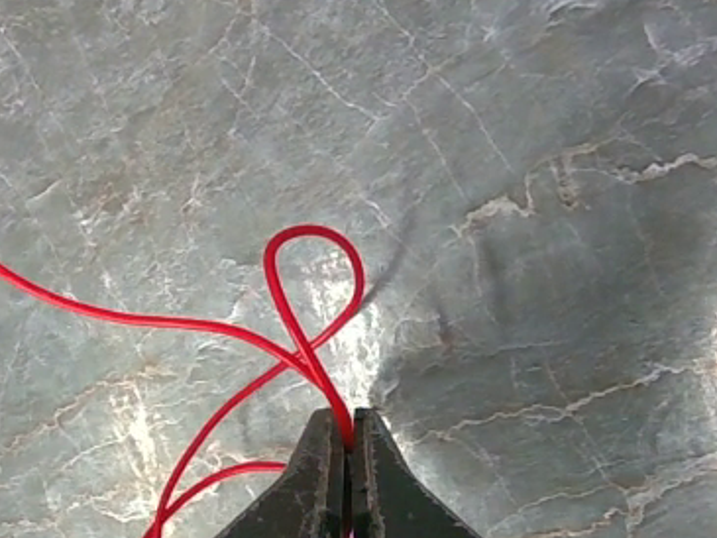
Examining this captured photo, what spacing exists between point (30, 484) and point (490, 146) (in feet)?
0.48

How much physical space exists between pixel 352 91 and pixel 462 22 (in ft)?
0.08

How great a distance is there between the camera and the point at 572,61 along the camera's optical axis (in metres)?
0.14

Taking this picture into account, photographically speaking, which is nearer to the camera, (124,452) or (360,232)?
(360,232)

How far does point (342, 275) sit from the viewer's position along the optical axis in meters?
0.16

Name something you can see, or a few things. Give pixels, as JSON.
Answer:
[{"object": "separate red cable", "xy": [313, 285]}]

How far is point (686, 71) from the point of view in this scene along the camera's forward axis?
135 millimetres

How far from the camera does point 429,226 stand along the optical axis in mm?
154

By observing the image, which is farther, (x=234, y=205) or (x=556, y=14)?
(x=234, y=205)

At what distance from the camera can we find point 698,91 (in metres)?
0.14

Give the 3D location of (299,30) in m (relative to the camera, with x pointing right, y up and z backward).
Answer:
(-0.012, 0.047, -0.158)

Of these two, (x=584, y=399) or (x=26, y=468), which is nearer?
(x=584, y=399)

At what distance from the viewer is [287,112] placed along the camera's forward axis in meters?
0.16

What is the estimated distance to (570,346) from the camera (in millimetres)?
147

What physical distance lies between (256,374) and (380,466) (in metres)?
0.07

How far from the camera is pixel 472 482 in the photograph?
157mm

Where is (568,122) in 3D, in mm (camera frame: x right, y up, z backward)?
(38, 26, -143)

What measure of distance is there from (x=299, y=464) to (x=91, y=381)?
0.09 m
